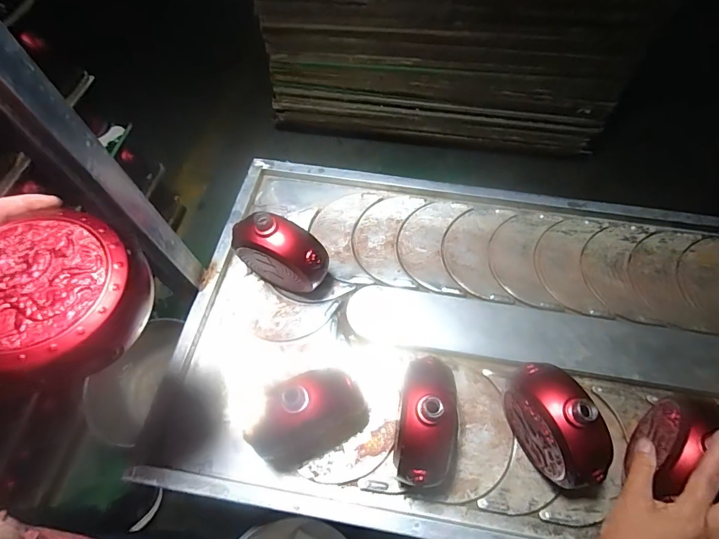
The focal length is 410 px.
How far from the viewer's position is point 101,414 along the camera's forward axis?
3.697 feet

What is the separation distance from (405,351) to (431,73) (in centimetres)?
112.6

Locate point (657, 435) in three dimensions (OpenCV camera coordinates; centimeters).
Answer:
(34.2, 19.0, 44.6)

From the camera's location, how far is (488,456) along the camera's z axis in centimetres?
53.5

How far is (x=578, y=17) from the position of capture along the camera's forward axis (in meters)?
1.16

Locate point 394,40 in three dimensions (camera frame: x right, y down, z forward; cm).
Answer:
(11.5, -73.2, 131.0)

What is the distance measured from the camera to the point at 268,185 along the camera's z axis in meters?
0.79

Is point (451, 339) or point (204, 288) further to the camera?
point (204, 288)

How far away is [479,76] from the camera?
1.36 metres

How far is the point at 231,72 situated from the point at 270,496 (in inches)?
55.93

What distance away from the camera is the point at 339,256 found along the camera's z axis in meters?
0.69

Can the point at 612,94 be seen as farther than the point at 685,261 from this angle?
Yes

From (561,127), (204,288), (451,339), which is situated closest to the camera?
(451,339)

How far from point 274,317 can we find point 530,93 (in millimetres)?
1212

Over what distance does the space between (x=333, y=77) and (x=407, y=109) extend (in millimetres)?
288

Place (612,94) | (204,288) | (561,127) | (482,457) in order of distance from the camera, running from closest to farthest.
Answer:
(482,457) < (204,288) < (612,94) < (561,127)

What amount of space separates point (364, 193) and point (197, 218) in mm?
985

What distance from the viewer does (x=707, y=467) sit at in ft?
1.13

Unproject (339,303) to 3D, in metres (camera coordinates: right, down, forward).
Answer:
(-0.029, 0.054, 0.650)

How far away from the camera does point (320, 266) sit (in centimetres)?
58.4

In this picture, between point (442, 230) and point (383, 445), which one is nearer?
point (383, 445)

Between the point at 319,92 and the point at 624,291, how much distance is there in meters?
1.27

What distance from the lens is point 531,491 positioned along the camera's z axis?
506 mm
